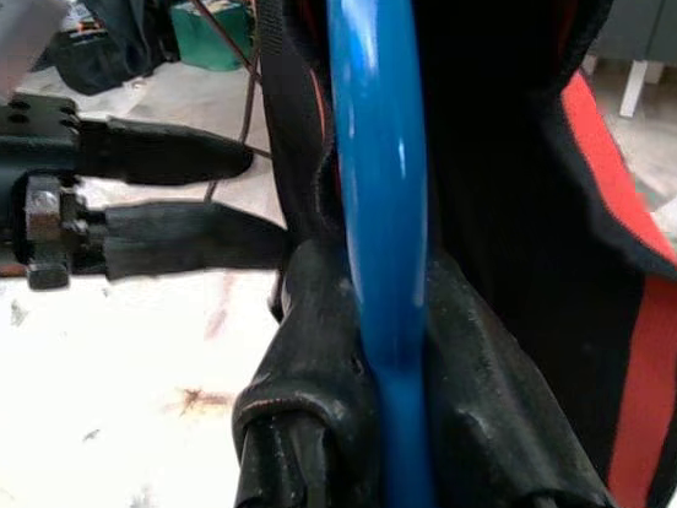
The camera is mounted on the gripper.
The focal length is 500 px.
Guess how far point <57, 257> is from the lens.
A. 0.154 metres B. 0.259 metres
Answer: A.
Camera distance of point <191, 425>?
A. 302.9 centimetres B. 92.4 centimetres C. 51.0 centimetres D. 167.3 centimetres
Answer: B.
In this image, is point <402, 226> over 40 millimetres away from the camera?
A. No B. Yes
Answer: B.
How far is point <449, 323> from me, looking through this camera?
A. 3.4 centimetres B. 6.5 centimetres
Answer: B.
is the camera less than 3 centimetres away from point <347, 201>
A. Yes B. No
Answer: B.
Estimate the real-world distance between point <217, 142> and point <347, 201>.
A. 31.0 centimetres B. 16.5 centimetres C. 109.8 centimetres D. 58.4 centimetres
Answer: B.
